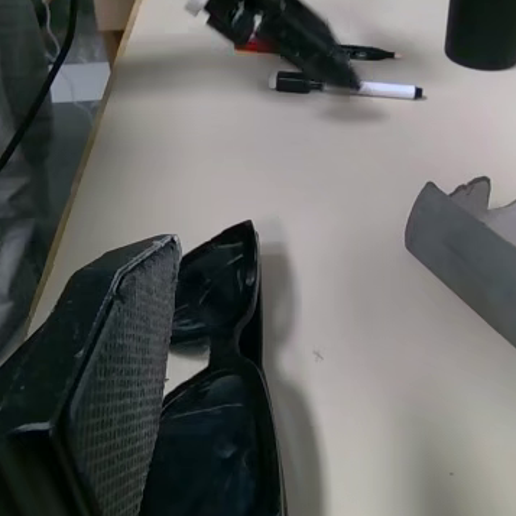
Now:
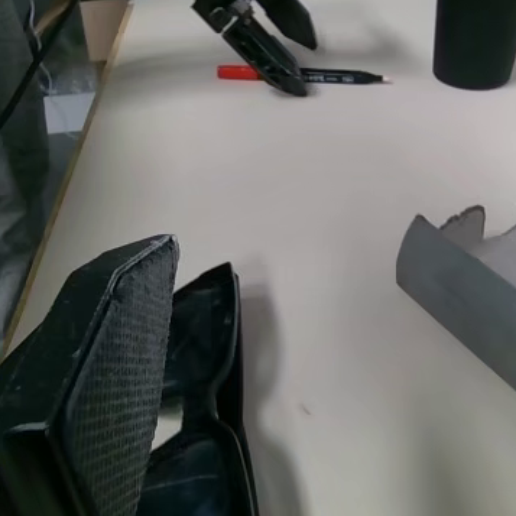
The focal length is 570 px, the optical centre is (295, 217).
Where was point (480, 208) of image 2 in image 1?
[486, 179]
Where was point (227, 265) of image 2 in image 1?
[248, 222]
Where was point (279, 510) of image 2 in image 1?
[295, 441]
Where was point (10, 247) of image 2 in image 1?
[16, 212]
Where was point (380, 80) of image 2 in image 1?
[393, 56]
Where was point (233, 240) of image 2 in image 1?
[251, 202]
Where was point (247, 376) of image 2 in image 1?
[265, 324]
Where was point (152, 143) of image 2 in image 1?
[171, 109]
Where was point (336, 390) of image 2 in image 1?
[347, 339]
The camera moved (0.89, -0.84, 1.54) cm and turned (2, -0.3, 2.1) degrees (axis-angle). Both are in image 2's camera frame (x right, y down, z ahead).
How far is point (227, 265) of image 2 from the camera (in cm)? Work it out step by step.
Same point in image 1: (248, 222)
Lens distortion: small
With the camera's turn undone = (248, 222) rotated by (-2, 0.3, -2.1) degrees = (252, 244)
Parallax in x = 252 - 227 = 25 px
Pixels from centre = 252 - 295 = -43 px
Depth = (focal length * move right - pixels from centre * move ahead) / parallax = (570 * 0.89 - (-43) * 1.54) / 25 = (507.3 - (-66.22)) / 25 = 573.52 / 25 = 22.9 cm
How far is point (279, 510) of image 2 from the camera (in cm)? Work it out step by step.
Same point in image 1: (295, 441)
Lens distortion: small
With the camera's turn undone = (295, 441) rotated by (-2, 0.3, -2.1) degrees = (307, 464)
Parallax in y = 464 - 510 = -46 px
Pixels from centre = 464 - 217 = 247 px
Depth = (focal length * move down - pixels from centre * move ahead) / parallax = (570 * (-0.84) - 247 * 1.54) / (-46) = (-478.8 - 380.38) / (-46) = -859.18 / (-46) = 18.7 cm
